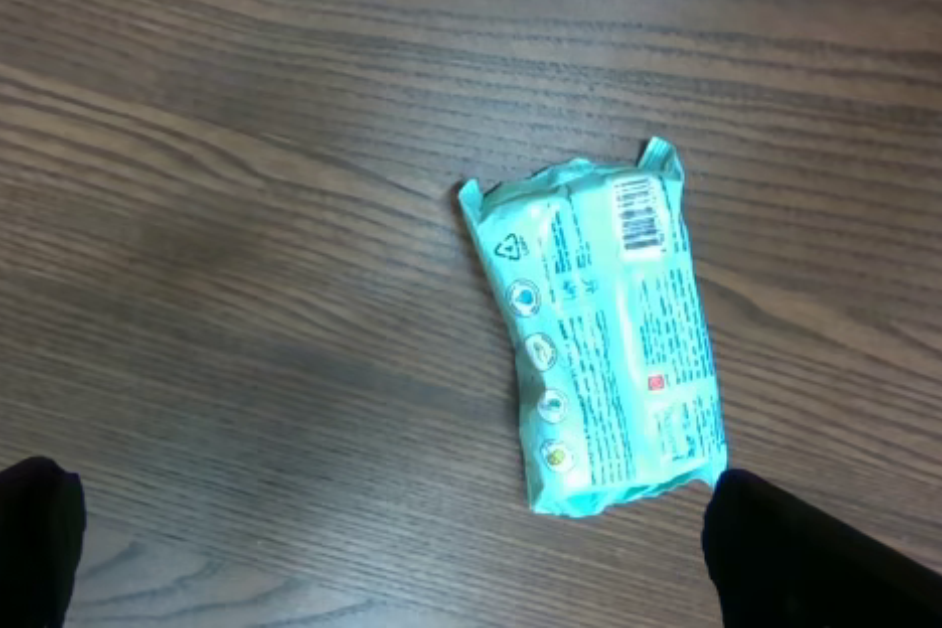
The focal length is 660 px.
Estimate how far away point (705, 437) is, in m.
0.23
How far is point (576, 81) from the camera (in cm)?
24.0
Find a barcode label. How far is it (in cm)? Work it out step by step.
Pixel: (639, 194)
Endpoints: (635, 180), (645, 256)
Size in pixels = sqrt((645 - 635)**2 + (256 - 180)**2) = 77 px
Actual size ~ 2.6 cm
Distance from the camera = focal length * actual size / size in pixels = 660 * 2.6 / 77 = 22.3 cm
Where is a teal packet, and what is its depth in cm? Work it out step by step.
Pixel: (580, 238)
Endpoints: (566, 163), (642, 495)
Size in pixels = sqrt((642 - 566)**2 + (495 - 163)**2) = 341 px
Actual size ~ 12.1 cm
Distance from the camera = focal length * actual size / size in pixels = 660 * 12.1 / 341 = 23.4 cm
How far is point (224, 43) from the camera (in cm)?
23.4
